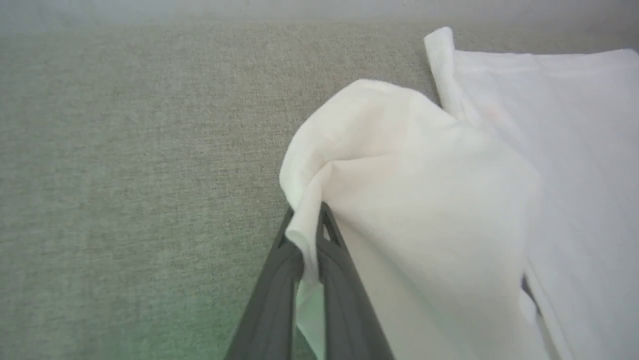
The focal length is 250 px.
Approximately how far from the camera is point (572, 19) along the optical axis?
0.871 ft
